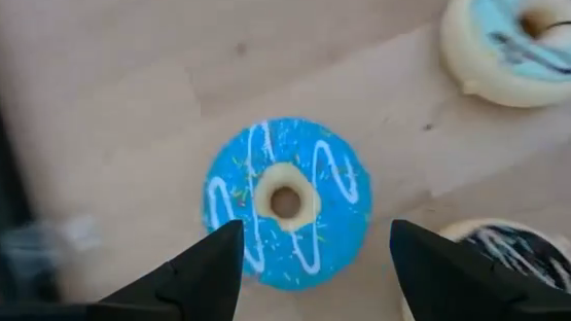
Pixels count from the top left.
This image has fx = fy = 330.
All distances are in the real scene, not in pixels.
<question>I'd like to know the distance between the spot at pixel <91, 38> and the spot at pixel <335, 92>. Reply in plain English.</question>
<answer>The spot at pixel <91, 38> and the spot at pixel <335, 92> sit about 5.7 inches from each other.</answer>
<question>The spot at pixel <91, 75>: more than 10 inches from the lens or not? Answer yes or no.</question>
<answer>no</answer>
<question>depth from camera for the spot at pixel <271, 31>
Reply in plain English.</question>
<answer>The distance from the camera to the spot at pixel <271, 31> is 7.7 inches.</answer>
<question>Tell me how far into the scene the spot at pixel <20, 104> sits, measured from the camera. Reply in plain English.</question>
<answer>Looking through the camera, the spot at pixel <20, 104> is about 7.5 inches away.</answer>
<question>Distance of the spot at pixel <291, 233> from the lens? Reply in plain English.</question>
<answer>The camera's distance to the spot at pixel <291, 233> comes out to 5.8 inches.</answer>
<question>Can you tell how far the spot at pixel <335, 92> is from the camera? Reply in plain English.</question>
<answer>The camera's distance to the spot at pixel <335, 92> comes out to 7.4 inches.</answer>
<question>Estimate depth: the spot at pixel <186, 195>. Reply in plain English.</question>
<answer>Along the camera's viewing axis, the spot at pixel <186, 195> is 7.1 inches out.</answer>
